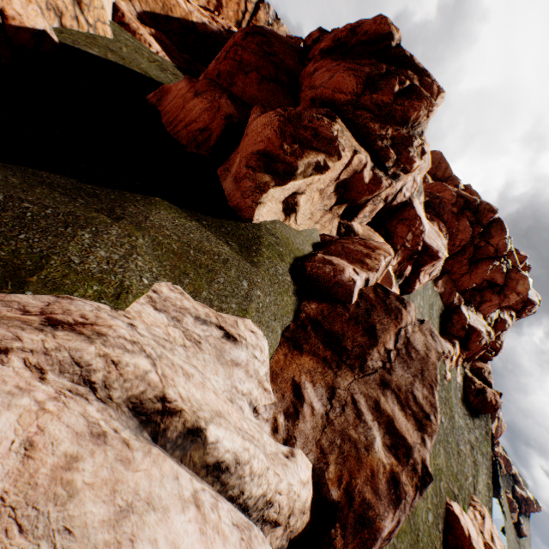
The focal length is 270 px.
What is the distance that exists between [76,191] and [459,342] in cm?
5200

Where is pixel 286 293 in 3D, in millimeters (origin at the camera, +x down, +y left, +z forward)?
(356, -230, 5066)

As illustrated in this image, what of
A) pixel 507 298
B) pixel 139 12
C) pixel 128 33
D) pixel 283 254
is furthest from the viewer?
pixel 507 298

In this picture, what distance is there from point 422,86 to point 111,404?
11904 millimetres

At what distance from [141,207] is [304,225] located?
451cm

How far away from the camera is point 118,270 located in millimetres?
3316

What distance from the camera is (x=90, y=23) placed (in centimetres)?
1745

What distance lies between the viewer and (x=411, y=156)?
360 inches

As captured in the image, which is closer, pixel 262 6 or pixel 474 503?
pixel 474 503

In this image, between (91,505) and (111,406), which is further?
(111,406)

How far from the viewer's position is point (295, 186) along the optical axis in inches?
265

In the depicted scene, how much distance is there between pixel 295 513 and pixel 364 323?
10.9 ft

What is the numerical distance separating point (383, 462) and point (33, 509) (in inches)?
162

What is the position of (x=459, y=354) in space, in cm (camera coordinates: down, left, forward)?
(1272, -2932, 4353)

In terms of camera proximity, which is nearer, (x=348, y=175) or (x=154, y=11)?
(x=348, y=175)

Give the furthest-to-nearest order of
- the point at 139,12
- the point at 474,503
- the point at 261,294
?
the point at 474,503 → the point at 139,12 → the point at 261,294

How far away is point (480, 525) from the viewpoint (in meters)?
32.9

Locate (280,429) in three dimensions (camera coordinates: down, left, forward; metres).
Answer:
(2.07, -0.09, 3.67)

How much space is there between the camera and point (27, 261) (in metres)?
2.87

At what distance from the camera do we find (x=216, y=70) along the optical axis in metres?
12.0

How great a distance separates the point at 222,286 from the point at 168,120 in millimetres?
10672

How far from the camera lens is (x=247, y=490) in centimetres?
246

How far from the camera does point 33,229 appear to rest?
322 cm
